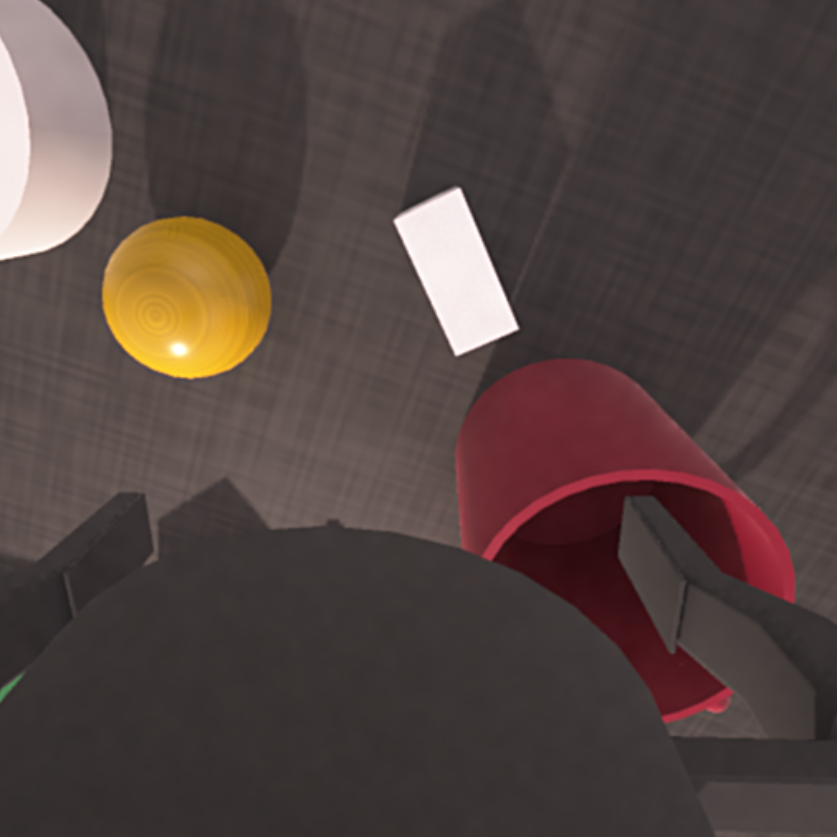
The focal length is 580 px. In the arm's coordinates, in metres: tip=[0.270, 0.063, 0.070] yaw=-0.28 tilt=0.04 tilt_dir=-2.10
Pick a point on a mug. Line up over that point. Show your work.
Mug: pixel (576, 540)
Spot straight below the gripper: (406, 360)
Error right in the image ≈ 0.077 m
Error up in the image ≈ -0.085 m
Image right, in the arm's axes = (cos(yaw), sin(yaw)) = (cos(-0.28), sin(-0.28)) = (0.961, -0.276)
Image up, in the arm's axes = (-sin(yaw), cos(yaw)) = (0.276, 0.961)
Move = error right × image right + error up × image up = 0.077 × (0.961, -0.276) + (-0.085) × (0.276, 0.961) = (0.051, -0.103) m
New position = tip + move = (0.270, 0.063) + (0.051, -0.103) = (0.321, -0.040) m
Length of the move = √(0.051² + (-0.103)²) = 0.115 m
Lined up to begin with (within 0.02 m)? 0.115 ≥ 0.02, so no
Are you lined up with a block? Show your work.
Block: pixel (455, 270)
Spot straight below the gripper: (406, 360)
Error right in the image ≈ 0.019 m
Error up in the image ≈ 0.042 m
Image right, in the arm's axes = (cos(yaw), sin(yaw)) = (cos(-0.28), sin(-0.28)) = (0.961, -0.276)
Image up, in the arm's axes = (-sin(yaw), cos(yaw)) = (0.276, 0.961)
Move = error right × image right + error up × image up = 0.019 × (0.961, -0.276) + 0.042 × (0.276, 0.961) = (0.030, 0.035) m
New position = tip + move = (0.270, 0.063) + (0.030, 0.035) = (0.300, 0.098) m
Length of the move = √(0.030² + 0.035²) = 0.046 m
Lined up (within 0.02 m)? 0.046 ≥ 0.02, so no
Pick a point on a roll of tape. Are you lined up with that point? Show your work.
Roll of tape: pixel (20, 86)
Spot straight below the gripper: (406, 360)
Error right in the image ≈ -0.110 m
Error up in the image ≈ 0.099 m
Image right, in the arm's axes = (cos(yaw), sin(yaw)) = (cos(-0.28), sin(-0.28)) = (0.961, -0.276)
Image up, in the arm's axes = (-sin(yaw), cos(yaw)) = (0.276, 0.961)
Move = error right × image right + error up × image up = -0.110 × (0.961, -0.276) + 0.099 × (0.276, 0.961) = (-0.078, 0.125) m
New position = tip + move = (0.270, 0.063) + (-0.078, 0.125) = (0.192, 0.188) m
Length of the move = √((-0.078)² + 0.125²) = 0.147 m
Lined up (within 0.02 m)? 0.147 ≥ 0.02, so no
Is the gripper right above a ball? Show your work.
Ball: pixel (186, 296)
Spot straight below the gripper: (406, 360)
Error right in the image ≈ -0.067 m
Error up in the image ≈ 0.037 m
Image right, in the arm's axes = (cos(yaw), sin(yaw)) = (cos(-0.28), sin(-0.28)) = (0.961, -0.276)
Image up, in the arm's axes = (-sin(yaw), cos(yaw)) = (0.276, 0.961)
Move = error right × image right + error up × image up = -0.067 × (0.961, -0.276) + 0.037 × (0.276, 0.961) = (-0.054, 0.054) m
New position = tip + move = (0.270, 0.063) + (-0.054, 0.054) = (0.216, 0.117) m
Length of the move = √((-0.054)² + 0.054²) = 0.076 m
Lined up (within 0.02 m)? 0.076 ≥ 0.02, so no
